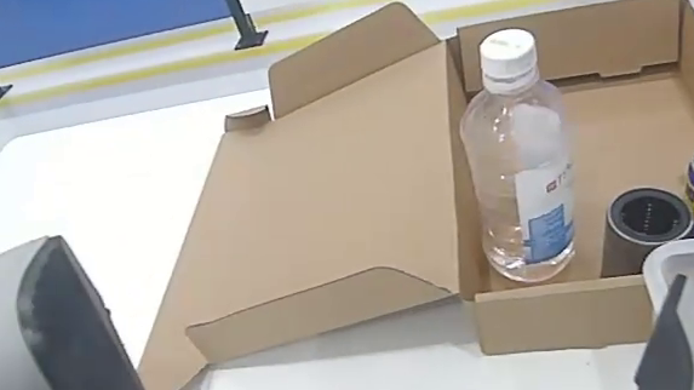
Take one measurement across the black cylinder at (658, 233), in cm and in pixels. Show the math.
Real size ≈ 4.7 cm
Endpoints: (606, 233), (687, 233)
Apparent size = 687 - 606 = 81 px
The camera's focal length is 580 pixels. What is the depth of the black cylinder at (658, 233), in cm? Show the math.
Distance from the camera = focal length * real size / apparent size = 580 * 4.7 / 81 = 33.7 cm
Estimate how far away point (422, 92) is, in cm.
51.9
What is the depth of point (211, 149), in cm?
64.5
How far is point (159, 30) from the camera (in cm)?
276.6
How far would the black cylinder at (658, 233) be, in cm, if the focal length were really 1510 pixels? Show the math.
Distance from the camera = focal length * real size / apparent size = 1510 * 4.7 / 81 = 87.6 cm
